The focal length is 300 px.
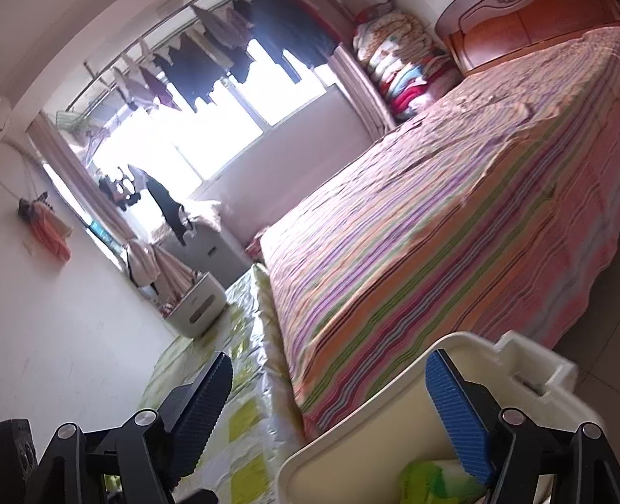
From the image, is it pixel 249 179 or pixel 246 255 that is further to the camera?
pixel 249 179

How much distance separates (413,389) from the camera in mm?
217

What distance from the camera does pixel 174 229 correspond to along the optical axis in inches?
77.06

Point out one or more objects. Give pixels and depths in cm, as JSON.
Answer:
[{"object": "bin", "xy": [351, 488], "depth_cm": 21.5}]

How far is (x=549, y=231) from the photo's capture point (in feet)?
1.253

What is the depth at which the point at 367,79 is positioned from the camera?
2.432 m

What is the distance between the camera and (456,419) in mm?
78

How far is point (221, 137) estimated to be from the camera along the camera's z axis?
262.4cm

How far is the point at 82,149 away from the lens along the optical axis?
5.627ft

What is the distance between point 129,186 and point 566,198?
7.167 ft

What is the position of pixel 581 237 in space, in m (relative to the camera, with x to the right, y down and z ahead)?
(0.508, -0.042, 0.401)

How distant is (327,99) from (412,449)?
3000 mm

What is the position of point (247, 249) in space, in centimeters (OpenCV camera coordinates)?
(-52.0, -2.9, 251.4)

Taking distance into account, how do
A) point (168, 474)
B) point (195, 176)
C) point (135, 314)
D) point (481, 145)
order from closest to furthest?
point (168, 474) < point (481, 145) < point (135, 314) < point (195, 176)

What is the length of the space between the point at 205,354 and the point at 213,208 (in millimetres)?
1913

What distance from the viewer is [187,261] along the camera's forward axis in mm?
2104

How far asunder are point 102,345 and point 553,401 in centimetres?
141.2

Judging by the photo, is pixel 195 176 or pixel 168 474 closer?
pixel 168 474
